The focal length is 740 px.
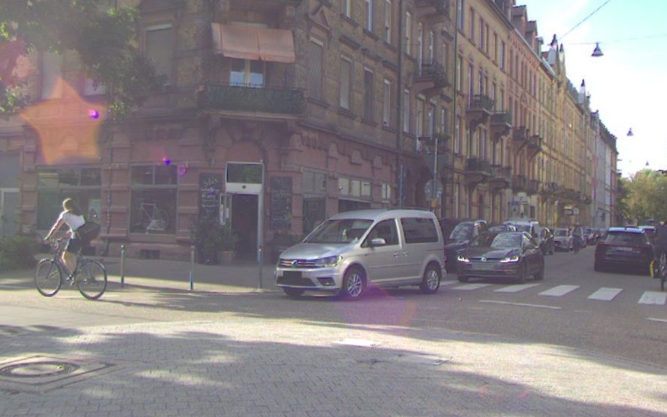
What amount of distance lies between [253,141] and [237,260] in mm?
4089

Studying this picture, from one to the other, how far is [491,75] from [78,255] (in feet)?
142

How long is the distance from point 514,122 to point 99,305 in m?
51.8

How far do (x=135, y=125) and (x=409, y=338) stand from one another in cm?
1737

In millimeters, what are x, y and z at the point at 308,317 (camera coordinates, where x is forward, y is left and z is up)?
(10015, 351, -1424)

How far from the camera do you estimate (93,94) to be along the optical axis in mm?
24617

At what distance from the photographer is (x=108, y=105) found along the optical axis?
19.7 meters

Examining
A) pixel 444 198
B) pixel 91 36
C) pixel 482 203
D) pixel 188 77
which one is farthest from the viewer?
pixel 482 203

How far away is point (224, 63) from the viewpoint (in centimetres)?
2312

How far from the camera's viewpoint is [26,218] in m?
25.8

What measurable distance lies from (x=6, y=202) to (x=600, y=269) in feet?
68.8

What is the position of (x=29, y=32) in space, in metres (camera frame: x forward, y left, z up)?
(16.76, 7.20, 4.02)

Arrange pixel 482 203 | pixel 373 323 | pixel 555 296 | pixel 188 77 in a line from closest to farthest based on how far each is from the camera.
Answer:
pixel 373 323
pixel 555 296
pixel 188 77
pixel 482 203

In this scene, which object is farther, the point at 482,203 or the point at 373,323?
the point at 482,203

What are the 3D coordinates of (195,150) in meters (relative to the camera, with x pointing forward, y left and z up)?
(22.78, 4.36, 1.74)

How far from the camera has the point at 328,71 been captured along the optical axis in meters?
26.6

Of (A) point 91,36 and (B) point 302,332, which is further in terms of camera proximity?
(A) point 91,36

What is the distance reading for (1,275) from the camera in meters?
17.2

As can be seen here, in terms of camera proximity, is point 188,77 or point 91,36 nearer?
point 91,36

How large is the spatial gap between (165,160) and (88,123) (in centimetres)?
335

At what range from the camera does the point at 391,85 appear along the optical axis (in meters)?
33.4

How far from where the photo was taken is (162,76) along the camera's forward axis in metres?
19.1

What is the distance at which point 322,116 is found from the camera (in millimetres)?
26251
